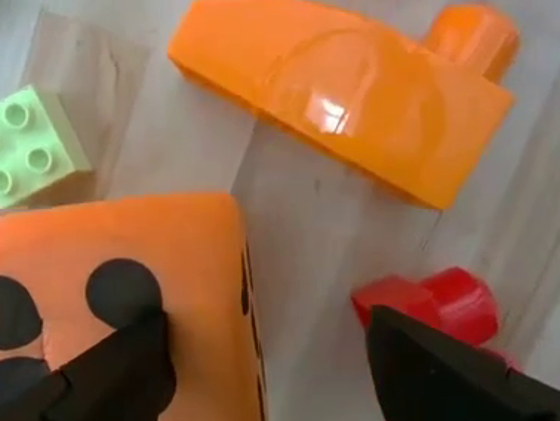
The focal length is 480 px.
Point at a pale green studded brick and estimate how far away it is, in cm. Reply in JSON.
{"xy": [22, 147], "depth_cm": 15.6}
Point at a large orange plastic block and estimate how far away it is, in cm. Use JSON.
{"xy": [345, 82], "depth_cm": 13.2}
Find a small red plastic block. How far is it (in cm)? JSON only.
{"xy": [440, 306], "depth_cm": 14.7}
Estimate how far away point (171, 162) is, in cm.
17.2
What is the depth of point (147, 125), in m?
0.171
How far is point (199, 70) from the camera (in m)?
0.135
